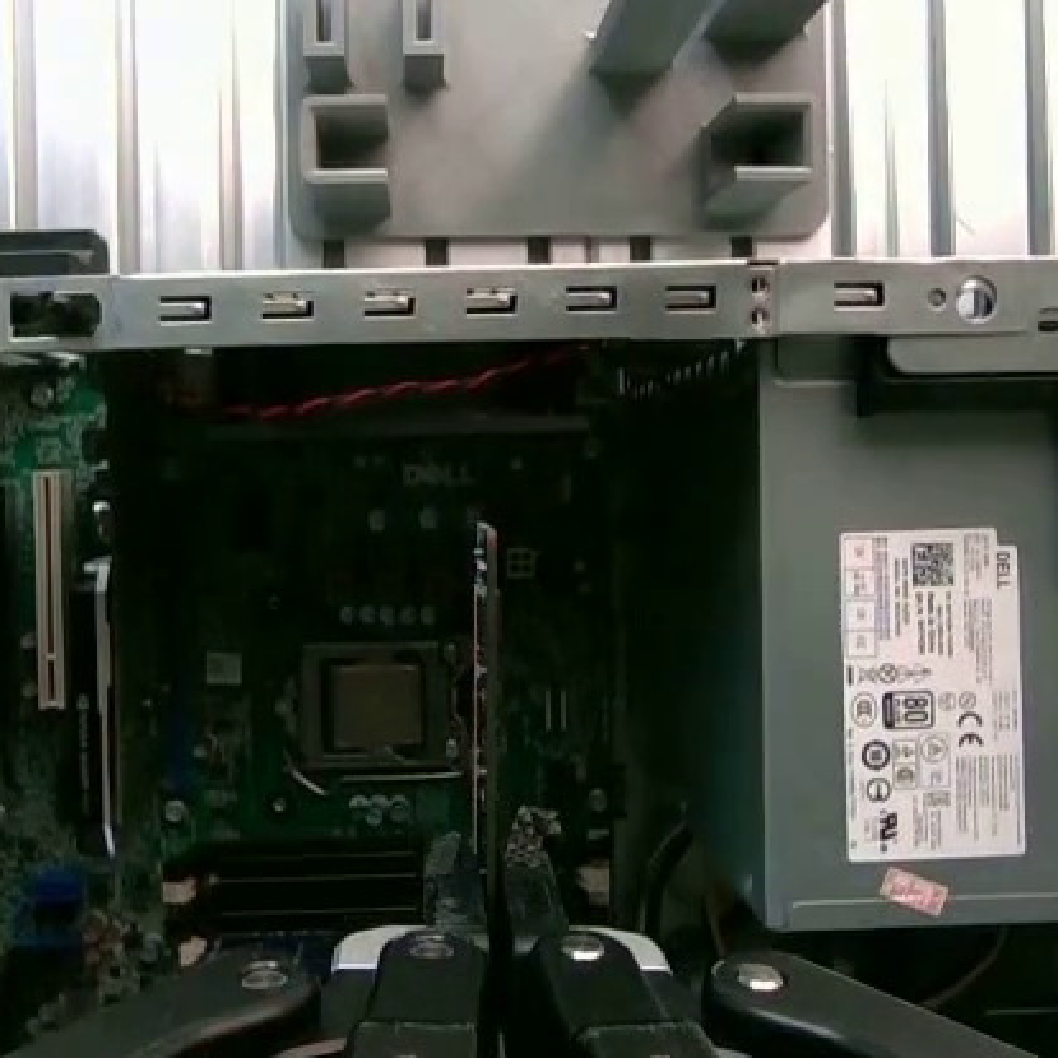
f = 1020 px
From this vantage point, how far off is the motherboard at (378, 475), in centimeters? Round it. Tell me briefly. The distance between the lens and the motherboard at (378, 475) is 37 cm.
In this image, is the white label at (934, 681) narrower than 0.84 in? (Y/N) N
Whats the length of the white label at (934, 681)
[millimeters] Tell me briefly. The physical length of the white label at (934, 681) comes to roughly 77 mm.
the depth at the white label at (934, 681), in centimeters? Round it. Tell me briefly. The camera sees the white label at (934, 681) at a depth of 24 cm.
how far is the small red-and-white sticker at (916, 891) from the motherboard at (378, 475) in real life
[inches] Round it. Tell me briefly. distance from the motherboard at (378, 475) to the small red-and-white sticker at (916, 891) is roughly 8 in
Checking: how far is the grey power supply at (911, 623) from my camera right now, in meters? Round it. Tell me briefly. The grey power supply at (911, 623) lies at roughly 0.24 m from the camera.
